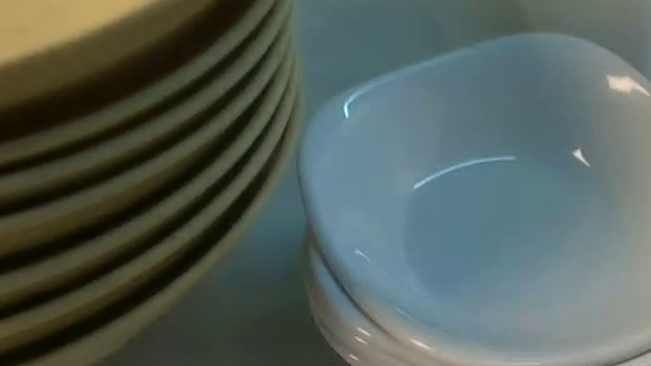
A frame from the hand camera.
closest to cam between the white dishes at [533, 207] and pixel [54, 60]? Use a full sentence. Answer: The white dishes at [533, 207] and pixel [54, 60] differ in depth, and the closer of them is pixel [54, 60].
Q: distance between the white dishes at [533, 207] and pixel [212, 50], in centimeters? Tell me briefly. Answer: Straight-line distance, the white dishes at [533, 207] to pixel [212, 50]: 14.1 cm.
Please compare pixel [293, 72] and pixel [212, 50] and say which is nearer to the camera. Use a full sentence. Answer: From the camera's viewpoint, the closer of pixel [293, 72] and pixel [212, 50] is pixel [212, 50].
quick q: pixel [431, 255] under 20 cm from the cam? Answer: Nope.
